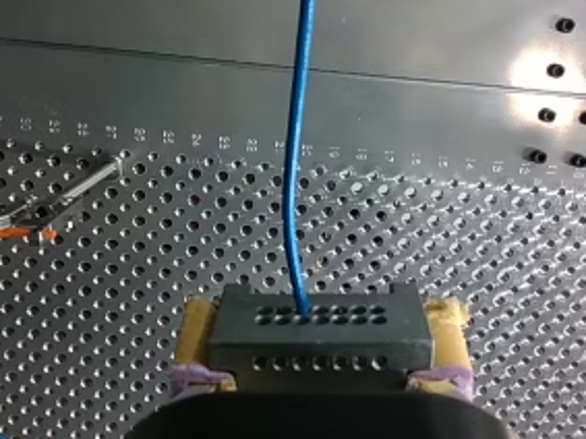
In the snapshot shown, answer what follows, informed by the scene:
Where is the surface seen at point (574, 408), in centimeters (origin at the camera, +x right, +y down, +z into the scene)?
(23.3, 15.7, 50.8)

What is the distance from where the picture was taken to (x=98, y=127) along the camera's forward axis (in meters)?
0.450

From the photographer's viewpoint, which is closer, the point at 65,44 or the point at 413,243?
the point at 65,44

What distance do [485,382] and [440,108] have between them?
0.227 meters

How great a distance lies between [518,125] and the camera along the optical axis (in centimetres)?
44.2

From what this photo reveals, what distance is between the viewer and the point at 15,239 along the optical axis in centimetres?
47.5

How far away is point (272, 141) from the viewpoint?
0.450 meters

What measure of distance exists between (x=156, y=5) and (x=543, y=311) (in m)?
0.365

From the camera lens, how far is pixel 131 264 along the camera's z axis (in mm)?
479

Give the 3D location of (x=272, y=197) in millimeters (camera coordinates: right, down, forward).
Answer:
(-15, -16, 462)

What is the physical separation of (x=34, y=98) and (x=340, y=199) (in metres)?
0.228

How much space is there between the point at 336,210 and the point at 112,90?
180 mm

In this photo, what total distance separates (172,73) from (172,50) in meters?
0.015

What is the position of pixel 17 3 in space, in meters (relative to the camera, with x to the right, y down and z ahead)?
(-0.183, -0.144, 0.427)

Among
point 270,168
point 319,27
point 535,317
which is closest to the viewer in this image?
point 319,27

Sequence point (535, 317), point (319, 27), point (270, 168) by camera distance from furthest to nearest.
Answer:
point (535, 317) > point (270, 168) > point (319, 27)

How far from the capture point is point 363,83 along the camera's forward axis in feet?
1.430

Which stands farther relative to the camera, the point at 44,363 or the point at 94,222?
the point at 44,363

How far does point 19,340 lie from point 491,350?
1.228ft

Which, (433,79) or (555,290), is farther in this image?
(555,290)

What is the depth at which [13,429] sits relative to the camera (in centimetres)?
52.3

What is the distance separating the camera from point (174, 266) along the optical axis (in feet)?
1.571

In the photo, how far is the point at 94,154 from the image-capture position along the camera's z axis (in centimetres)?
45.6
